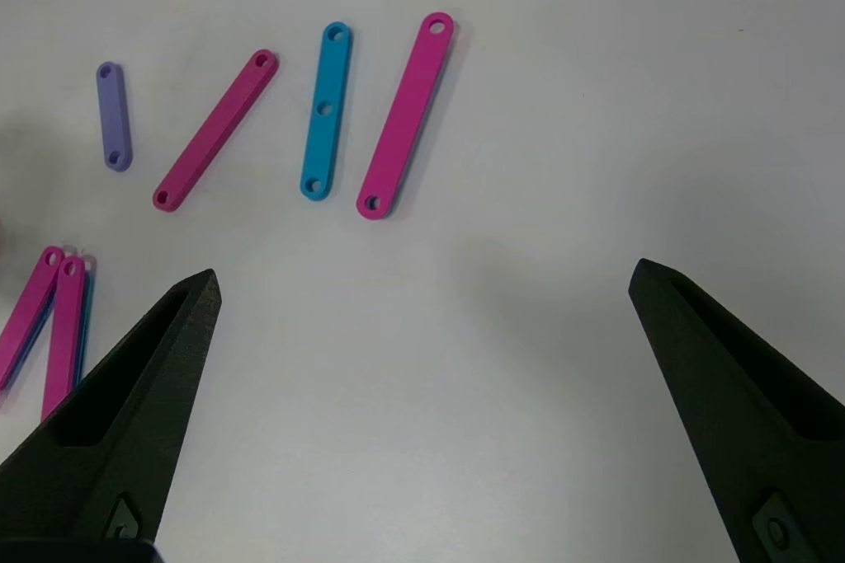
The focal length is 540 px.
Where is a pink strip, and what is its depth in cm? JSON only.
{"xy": [257, 72], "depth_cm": 35.3}
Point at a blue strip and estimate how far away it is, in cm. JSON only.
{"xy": [110, 72], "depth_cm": 39.3}
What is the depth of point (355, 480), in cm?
29.7
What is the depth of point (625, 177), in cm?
28.5
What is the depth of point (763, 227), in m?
0.262
